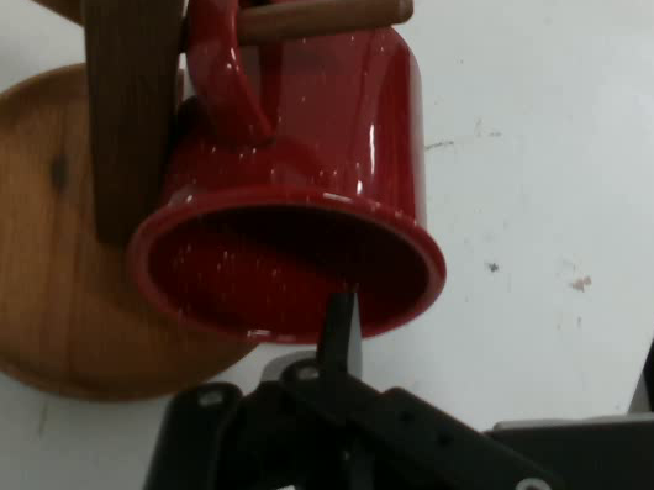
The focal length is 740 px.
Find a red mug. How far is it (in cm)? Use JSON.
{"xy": [284, 237], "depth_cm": 28.7}
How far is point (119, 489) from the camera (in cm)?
27.3
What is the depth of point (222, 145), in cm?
21.0
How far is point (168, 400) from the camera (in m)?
0.29
